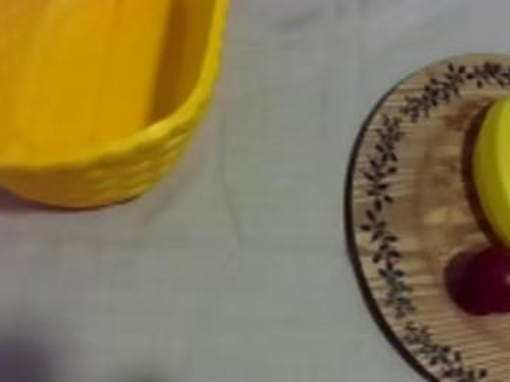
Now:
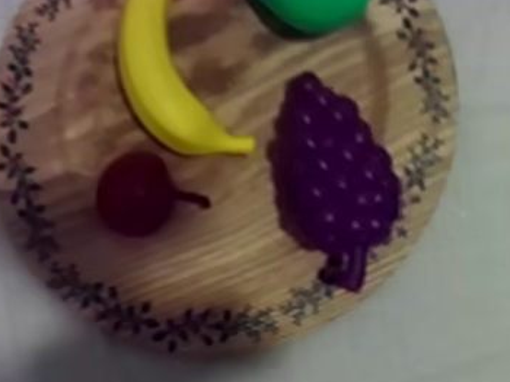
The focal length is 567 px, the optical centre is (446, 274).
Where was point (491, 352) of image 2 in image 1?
out of view
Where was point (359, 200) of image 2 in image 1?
out of view
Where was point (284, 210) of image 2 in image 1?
out of view
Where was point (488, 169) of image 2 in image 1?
out of view
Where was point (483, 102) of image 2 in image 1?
out of view
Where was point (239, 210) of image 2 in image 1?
out of view
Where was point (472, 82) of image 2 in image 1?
out of view
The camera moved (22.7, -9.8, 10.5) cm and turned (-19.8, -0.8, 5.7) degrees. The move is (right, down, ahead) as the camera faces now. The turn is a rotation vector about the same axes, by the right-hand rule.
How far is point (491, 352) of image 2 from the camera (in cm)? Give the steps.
Match in image 1: out of view, so can't triangulate
Depth ~ 43.2 cm
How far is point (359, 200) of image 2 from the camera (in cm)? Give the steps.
Match in image 1: out of view, so can't triangulate
Depth ~ 34.0 cm
